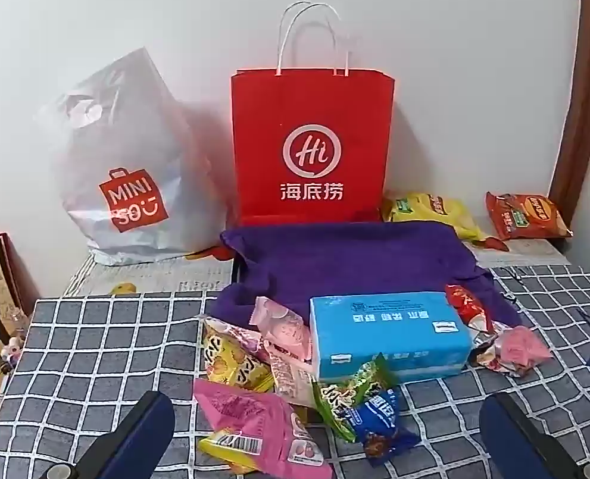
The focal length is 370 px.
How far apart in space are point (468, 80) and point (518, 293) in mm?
405

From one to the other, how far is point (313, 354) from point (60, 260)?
0.657 m

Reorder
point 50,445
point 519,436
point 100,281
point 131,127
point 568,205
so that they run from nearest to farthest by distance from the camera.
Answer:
1. point 519,436
2. point 50,445
3. point 131,127
4. point 100,281
5. point 568,205

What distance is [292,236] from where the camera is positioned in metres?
0.574

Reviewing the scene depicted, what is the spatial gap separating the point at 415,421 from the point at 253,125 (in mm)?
430

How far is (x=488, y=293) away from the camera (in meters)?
0.410

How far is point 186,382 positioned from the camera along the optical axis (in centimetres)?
34.5

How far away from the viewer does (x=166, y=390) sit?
13.10 inches

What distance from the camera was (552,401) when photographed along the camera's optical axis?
29.7cm

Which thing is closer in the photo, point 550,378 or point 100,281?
point 550,378

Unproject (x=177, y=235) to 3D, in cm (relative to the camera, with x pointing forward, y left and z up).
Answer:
(54.5, 18.1, 1.0)

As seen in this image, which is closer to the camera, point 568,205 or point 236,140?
point 236,140

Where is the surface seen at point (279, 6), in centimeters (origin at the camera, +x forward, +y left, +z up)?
(51.1, 3.3, 38.3)

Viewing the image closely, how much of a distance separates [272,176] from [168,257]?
209 mm

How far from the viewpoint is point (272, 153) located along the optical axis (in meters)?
0.533

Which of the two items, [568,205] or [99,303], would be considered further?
[568,205]

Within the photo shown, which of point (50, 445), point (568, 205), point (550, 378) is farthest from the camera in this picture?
point (568, 205)

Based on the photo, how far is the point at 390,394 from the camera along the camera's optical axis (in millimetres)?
286

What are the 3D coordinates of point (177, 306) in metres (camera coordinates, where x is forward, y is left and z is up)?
(0.446, 0.151, -0.082)

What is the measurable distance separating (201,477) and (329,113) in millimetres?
469

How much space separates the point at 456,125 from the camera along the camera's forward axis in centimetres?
63.2

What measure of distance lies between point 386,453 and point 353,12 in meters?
0.621

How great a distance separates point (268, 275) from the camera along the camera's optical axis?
0.480 m
